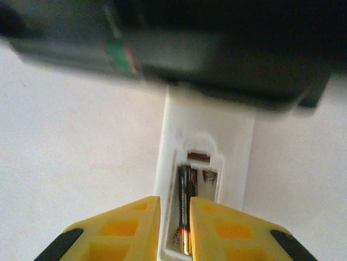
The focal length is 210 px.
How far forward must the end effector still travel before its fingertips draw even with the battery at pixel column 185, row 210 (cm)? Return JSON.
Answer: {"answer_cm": 1.2}
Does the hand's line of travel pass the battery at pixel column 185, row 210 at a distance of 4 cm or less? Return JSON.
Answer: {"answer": true}
